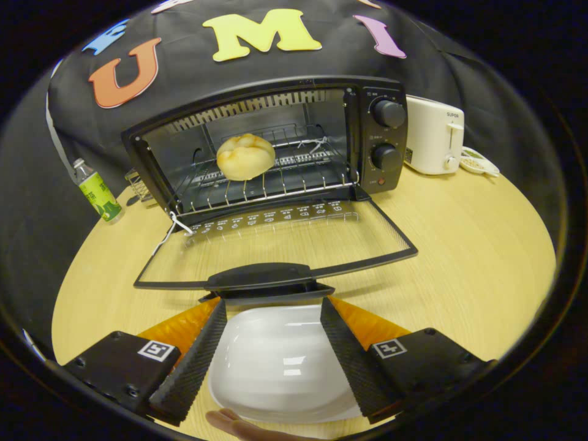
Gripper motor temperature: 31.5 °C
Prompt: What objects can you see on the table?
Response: A toaster oven, a white toaster, a bottle and a white dish.

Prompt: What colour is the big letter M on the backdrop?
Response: Yellow.

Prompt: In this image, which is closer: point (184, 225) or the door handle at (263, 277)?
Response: the door handle at (263, 277)

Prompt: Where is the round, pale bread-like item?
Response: It is on the wire rack at the open toaster oven.

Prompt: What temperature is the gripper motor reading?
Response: 31.5 °C

